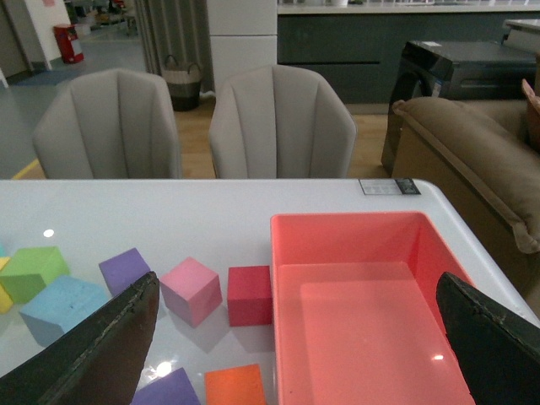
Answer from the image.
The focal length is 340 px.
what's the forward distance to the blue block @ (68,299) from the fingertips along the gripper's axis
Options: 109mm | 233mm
233mm
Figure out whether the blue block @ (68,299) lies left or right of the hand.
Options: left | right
left
